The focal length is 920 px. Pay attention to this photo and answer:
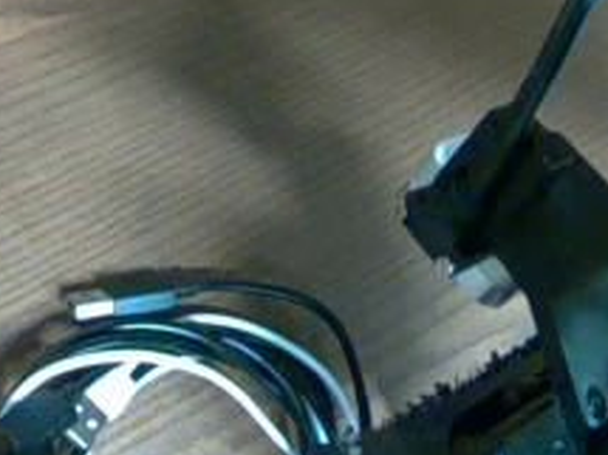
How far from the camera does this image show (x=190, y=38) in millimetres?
328

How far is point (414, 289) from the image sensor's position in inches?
14.21

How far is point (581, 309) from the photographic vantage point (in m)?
0.223

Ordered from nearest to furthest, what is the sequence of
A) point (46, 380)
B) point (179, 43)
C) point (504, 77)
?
point (46, 380) < point (179, 43) < point (504, 77)

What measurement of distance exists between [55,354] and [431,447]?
0.115m

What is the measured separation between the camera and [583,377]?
0.724 feet

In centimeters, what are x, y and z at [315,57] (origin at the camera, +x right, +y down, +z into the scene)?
(0.3, -6.6, 35.5)

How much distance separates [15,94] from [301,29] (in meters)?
0.118

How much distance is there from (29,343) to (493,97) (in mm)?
223

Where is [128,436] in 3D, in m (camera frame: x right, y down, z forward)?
(-0.056, 0.066, 0.293)

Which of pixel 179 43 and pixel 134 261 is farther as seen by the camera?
pixel 179 43

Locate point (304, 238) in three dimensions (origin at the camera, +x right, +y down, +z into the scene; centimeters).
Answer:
(-0.1, 0.4, 33.9)

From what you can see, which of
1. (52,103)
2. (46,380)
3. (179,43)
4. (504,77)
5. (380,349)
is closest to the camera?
(46,380)

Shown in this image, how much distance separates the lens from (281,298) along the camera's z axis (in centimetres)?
32.9

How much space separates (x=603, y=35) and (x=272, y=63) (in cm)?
18.3

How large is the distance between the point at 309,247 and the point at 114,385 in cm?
9.4

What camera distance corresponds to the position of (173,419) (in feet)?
0.988

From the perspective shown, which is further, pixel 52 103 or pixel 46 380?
pixel 52 103

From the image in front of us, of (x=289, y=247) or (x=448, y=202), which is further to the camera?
(x=289, y=247)

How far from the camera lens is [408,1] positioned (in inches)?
15.17

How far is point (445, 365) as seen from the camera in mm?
362

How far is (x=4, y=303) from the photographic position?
0.278 metres

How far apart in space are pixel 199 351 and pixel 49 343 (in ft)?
0.156
